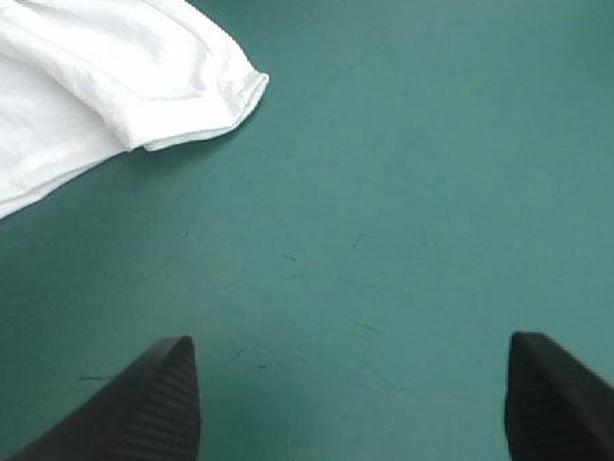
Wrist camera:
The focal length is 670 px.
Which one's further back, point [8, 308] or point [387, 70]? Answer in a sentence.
That would be point [387, 70].

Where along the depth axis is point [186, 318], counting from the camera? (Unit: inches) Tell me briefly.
About 13.4 in from the camera.

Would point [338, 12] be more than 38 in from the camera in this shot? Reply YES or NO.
NO

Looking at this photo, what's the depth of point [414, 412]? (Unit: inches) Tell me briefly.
Estimated at 13.5 in.

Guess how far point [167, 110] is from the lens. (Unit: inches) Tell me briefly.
About 13.4 in.

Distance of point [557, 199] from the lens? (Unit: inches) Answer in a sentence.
The camera is 15.0 in from point [557, 199].

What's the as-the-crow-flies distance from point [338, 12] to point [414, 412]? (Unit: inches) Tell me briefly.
Close to 9.0 in.

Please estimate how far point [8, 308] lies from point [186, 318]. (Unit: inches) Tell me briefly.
Roughly 3.3 in in a straight line.

